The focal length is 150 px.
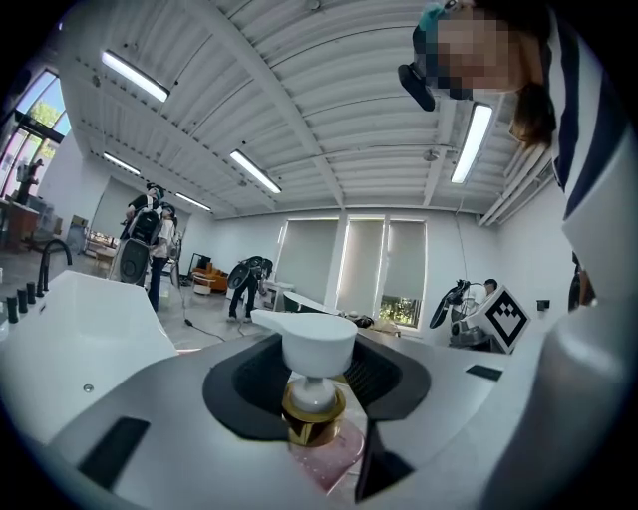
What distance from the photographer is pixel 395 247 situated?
282.1cm

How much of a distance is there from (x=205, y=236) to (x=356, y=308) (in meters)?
5.660

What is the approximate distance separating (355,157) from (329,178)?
561 millimetres

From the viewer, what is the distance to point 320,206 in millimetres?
3366

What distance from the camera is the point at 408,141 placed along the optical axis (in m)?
1.528

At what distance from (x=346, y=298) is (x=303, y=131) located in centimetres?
292.9

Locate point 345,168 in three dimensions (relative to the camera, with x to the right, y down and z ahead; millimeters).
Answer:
(504, -1492, 2331)

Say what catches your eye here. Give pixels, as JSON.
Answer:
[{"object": "pump bottle", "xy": [316, 389]}]

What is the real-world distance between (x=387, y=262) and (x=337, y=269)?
3.367 feet

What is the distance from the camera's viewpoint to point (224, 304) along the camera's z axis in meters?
3.164

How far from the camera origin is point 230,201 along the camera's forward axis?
13.881 ft

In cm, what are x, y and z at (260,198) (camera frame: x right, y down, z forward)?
(-134.0, -140.0, 341.3)

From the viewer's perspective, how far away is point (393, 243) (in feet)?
9.364

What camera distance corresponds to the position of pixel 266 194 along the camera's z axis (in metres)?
3.526

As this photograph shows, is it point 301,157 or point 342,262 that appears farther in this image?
point 342,262

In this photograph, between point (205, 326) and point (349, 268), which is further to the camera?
point (349, 268)

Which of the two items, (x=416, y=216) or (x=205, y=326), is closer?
(x=205, y=326)

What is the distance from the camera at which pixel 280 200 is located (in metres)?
3.764
